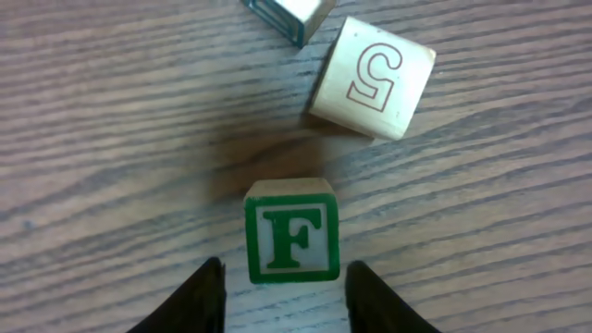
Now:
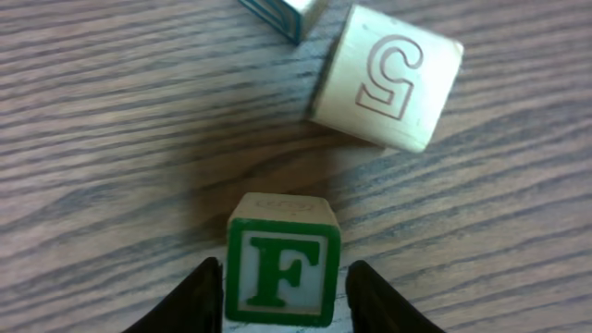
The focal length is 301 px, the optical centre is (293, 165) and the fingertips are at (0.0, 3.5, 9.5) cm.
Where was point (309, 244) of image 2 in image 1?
[312, 211]
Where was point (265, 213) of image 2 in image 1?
[273, 190]
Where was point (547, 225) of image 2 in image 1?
[513, 209]
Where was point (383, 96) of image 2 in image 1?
[369, 92]
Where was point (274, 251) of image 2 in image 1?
[283, 220]
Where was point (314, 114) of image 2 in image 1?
[313, 106]
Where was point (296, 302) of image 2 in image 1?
[307, 261]
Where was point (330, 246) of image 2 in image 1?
[329, 211]
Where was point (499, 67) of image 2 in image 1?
[473, 71]
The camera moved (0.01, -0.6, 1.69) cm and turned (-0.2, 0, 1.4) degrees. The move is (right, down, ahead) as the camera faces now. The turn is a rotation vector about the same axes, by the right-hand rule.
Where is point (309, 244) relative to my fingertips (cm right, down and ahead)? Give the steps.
In image 1: (312, 211)
Lens distortion: small
Without the rotation = (312, 211) rotated by (0.2, 0, -1.4) degrees = (313, 209)
Parallax in y = 209 - 244 = -35 px
Pixels from centre = 209 - 165 = 44 px
Depth = (focal length * move down - pixels from centre * move ahead) / parallax = (301 * (-0.6) - 44 * 1.69) / (-35) = (-180.6 - 74.36) / (-35) = -254.96 / (-35) = 7.3 cm
Right of the camera = (x - centre x) * depth / focal length = (309 - 293) * 7.3 / 301 = 0.4 cm
Down from the camera = (y - centre y) * depth / focal length = (244 - 165) * 7.3 / 301 = 1.9 cm
Offset = (right, down, depth) - fingertips = (0.4, 1.9, 7.3) - (0.0, 3.5, 9.5) = (0.4, -1.6, -2.2) cm
Between the fingers? no
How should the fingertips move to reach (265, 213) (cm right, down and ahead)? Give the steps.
In image 1: (273, 190)
Lens distortion: small
Without the rotation = (273, 190) rotated by (0.2, 0, -1.4) degrees = (274, 189)
Parallax in y = 189 - 213 = -24 px
Pixels from centre = 189 - 165 = 24 px
Depth = (focal length * move down - pixels from centre * move ahead) / parallax = (301 * (-0.6) - 24 * 1.69) / (-24) = (-180.6 - 40.56) / (-24) = -221.16 / (-24) = 9.2 cm
Right of the camera = (x - centre x) * depth / focal length = (265 - 293) * 9.2 / 301 = -0.9 cm
Down from the camera = (y - centre y) * depth / focal length = (213 - 165) * 9.2 / 301 = 1.5 cm
Offset = (right, down, depth) - fingertips = (-0.9, 1.5, 9.2) - (0.0, 3.5, 9.5) = (-0.9, -2.0, -0.3) cm
Between the fingers? no
